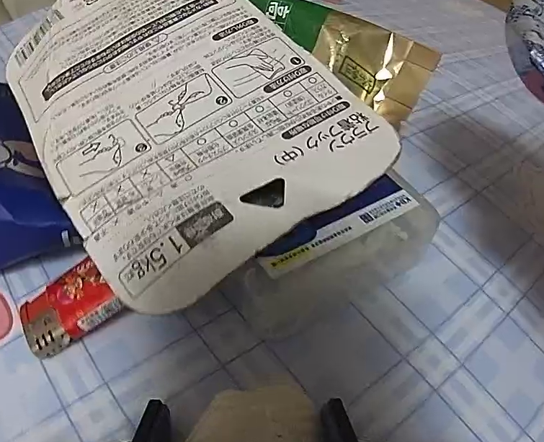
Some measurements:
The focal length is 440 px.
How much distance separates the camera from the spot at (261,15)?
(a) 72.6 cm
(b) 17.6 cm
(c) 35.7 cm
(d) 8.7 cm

(b)

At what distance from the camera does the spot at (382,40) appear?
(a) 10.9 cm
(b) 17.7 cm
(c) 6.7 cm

(b)

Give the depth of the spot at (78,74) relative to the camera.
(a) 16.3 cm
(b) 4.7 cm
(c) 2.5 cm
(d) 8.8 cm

(a)

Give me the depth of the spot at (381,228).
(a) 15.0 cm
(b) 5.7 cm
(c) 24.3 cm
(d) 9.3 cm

(a)

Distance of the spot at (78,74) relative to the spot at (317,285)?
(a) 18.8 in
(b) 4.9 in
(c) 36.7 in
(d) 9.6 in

(b)

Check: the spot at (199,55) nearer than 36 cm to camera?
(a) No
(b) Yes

(b)

